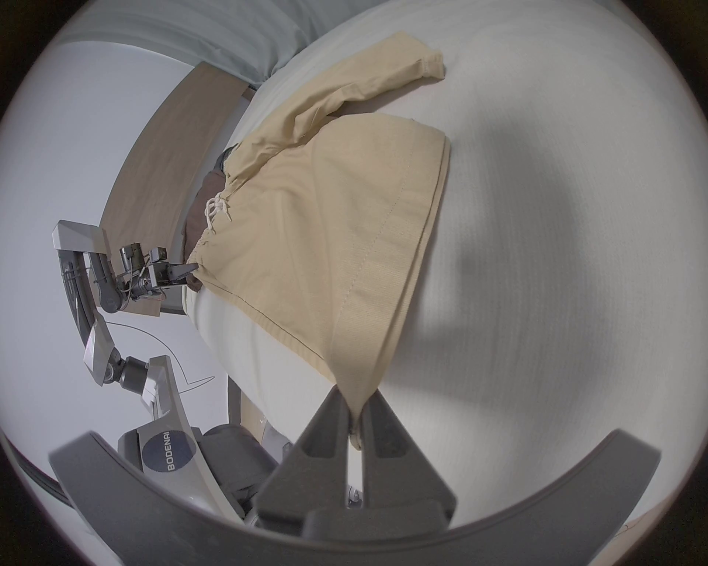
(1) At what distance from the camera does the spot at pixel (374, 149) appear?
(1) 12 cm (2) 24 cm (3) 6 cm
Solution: 1
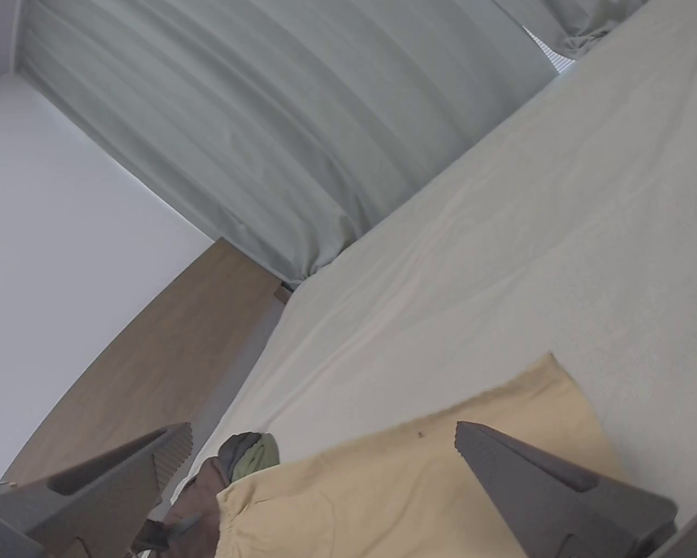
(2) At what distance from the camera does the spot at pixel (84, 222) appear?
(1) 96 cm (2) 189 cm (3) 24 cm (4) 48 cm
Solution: 1
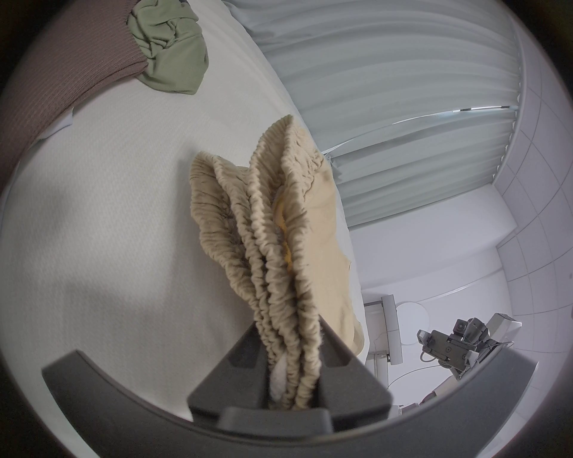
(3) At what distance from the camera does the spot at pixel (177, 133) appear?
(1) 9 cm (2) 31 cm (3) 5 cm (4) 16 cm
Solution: 1
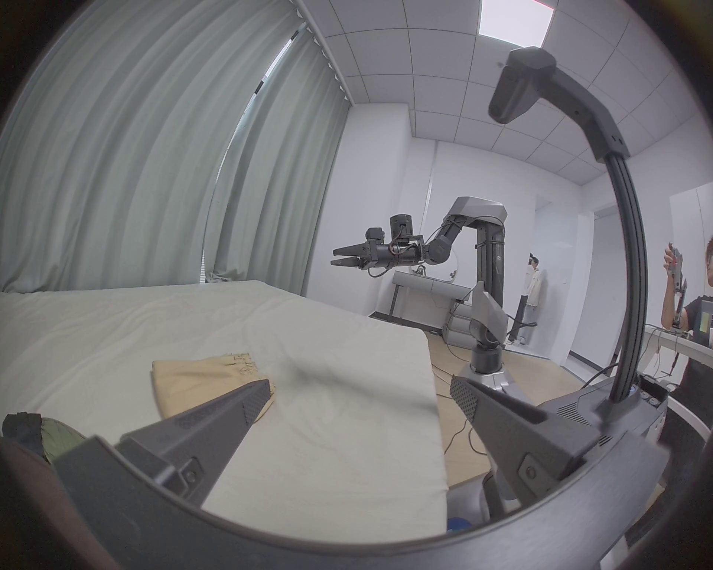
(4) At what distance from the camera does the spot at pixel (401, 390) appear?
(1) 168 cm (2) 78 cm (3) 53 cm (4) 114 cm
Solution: 3
